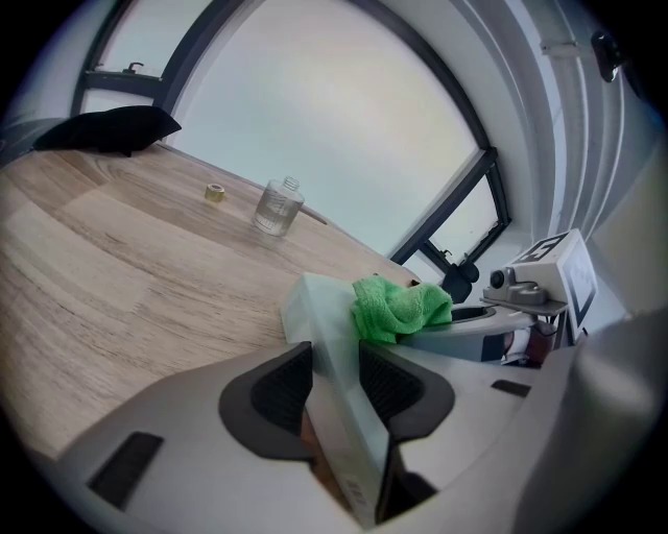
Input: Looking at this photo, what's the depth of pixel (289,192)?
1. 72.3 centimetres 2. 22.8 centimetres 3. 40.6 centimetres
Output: 2
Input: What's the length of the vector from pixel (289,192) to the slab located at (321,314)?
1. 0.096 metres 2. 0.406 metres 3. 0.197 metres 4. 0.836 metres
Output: 3
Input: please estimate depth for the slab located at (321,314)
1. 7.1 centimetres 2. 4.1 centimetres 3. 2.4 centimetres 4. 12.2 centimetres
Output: 4
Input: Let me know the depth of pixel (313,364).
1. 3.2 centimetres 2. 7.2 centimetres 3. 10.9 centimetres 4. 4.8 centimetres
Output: 3
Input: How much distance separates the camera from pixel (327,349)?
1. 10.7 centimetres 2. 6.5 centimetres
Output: 1
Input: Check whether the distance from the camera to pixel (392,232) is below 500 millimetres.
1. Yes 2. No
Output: 2
